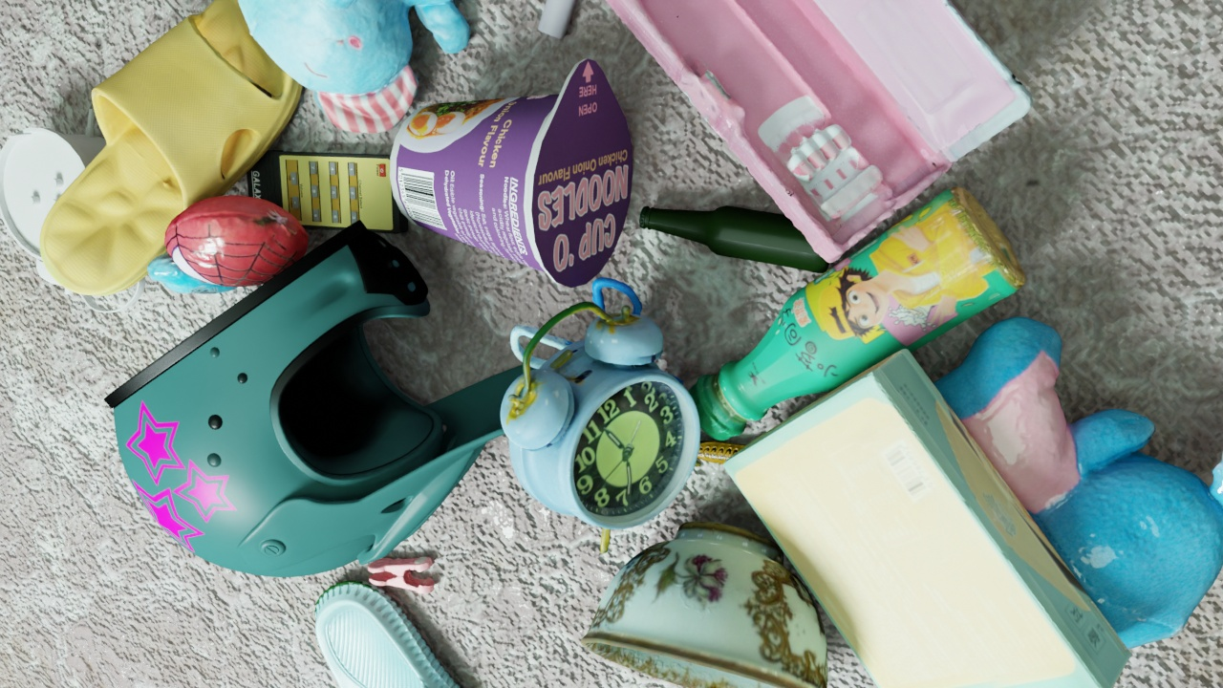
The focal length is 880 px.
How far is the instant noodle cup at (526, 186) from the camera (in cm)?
55.9
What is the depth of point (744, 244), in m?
0.540
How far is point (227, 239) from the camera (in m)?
0.618
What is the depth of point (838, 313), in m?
0.498
